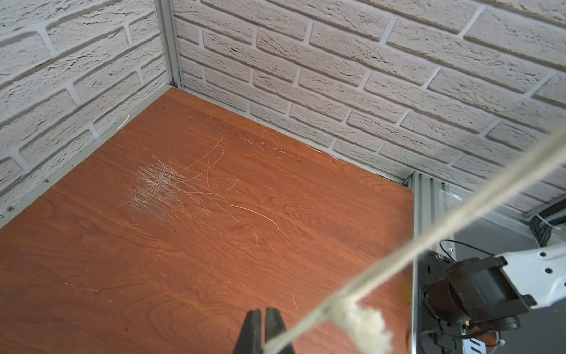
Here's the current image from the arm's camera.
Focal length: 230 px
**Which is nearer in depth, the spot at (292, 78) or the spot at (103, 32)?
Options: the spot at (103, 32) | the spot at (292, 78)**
the spot at (103, 32)

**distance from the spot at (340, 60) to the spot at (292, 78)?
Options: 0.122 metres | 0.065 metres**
0.122 metres

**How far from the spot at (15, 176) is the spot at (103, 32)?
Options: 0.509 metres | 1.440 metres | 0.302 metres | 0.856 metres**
0.302 metres

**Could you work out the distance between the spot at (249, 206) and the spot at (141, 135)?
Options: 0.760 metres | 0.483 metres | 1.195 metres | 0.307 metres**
0.307 metres

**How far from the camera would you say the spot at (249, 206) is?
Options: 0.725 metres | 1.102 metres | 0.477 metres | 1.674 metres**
0.477 metres

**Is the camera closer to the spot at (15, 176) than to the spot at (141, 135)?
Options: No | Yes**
Yes

